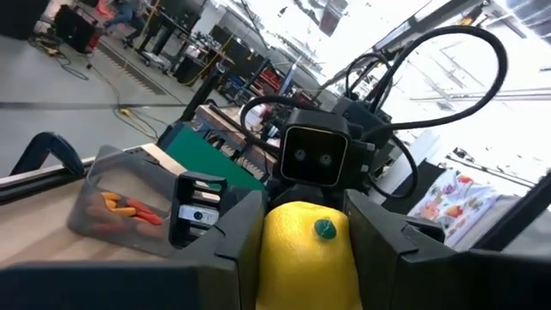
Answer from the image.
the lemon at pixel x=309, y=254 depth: 0.08 m
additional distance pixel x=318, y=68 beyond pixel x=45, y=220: 4.51 m
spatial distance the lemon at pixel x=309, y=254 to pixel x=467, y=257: 0.05 m
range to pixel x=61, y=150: 0.46 m
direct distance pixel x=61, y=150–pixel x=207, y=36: 5.07 m
